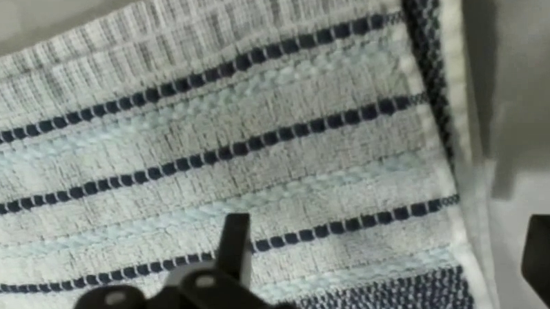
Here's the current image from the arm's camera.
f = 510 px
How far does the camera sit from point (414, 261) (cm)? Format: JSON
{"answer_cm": 18.6}
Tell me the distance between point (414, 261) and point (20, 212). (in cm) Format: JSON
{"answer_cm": 15.9}
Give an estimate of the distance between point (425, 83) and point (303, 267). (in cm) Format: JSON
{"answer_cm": 8.3}
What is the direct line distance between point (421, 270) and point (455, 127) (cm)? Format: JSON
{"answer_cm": 5.5}
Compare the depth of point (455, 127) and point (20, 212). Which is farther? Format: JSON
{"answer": "point (20, 212)"}
